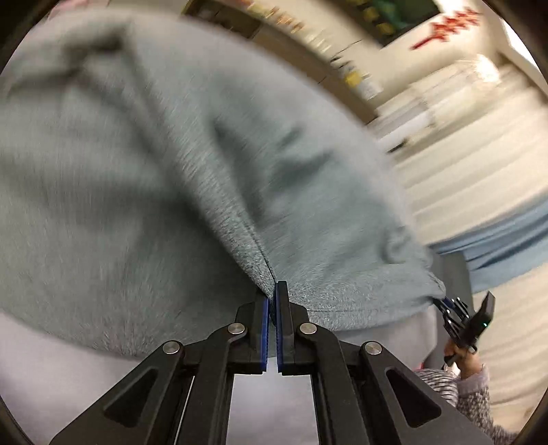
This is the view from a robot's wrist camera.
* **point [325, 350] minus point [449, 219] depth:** -1.3 m.
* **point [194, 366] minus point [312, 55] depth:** -1.0 m.
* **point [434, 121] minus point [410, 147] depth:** -0.3 m.
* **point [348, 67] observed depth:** 1.3 m.
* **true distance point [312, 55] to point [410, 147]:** 1.3 m.
